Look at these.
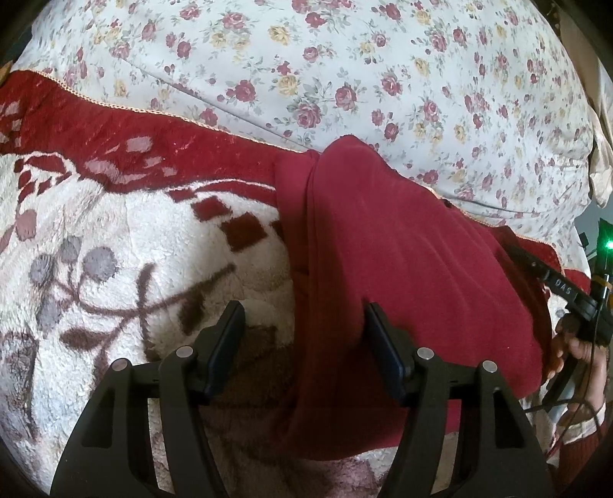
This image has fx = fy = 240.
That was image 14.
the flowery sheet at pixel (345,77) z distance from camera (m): 0.204
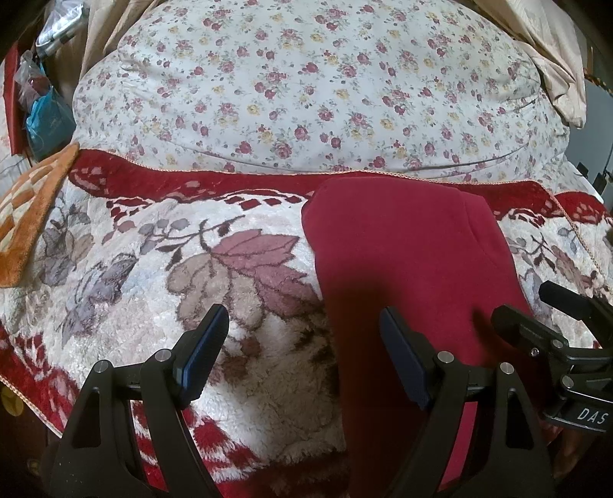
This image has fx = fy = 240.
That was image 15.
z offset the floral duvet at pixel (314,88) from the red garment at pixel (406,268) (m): 0.223
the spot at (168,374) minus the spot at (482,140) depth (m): -0.317
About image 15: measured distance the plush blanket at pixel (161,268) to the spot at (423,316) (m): 0.245
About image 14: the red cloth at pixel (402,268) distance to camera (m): 0.146
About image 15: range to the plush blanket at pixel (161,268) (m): 0.220
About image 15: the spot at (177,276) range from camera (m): 0.213
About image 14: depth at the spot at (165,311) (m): 0.107
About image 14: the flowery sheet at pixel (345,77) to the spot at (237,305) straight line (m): 0.248
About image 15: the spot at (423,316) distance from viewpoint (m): 0.130
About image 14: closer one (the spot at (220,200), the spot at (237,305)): spot at (237,305)
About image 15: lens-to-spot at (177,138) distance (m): 0.403
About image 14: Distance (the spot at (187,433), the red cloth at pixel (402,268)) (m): 0.145
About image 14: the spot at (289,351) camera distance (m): 0.118
